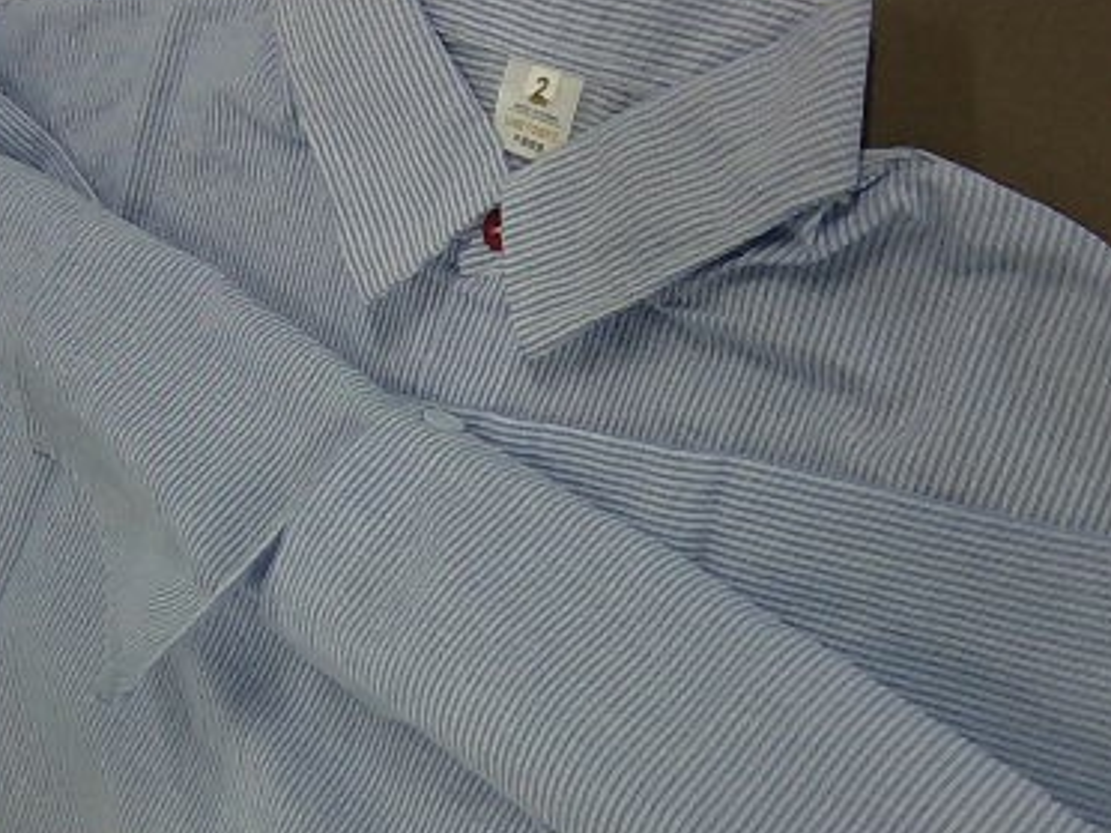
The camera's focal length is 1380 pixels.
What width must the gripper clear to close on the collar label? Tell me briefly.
Approximately 2.2 centimetres.
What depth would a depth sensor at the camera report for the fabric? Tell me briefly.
Roughly 33.1 centimetres.
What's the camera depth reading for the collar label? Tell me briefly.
37.4 centimetres or so.
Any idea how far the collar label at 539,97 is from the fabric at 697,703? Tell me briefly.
Just about 16.8 centimetres.
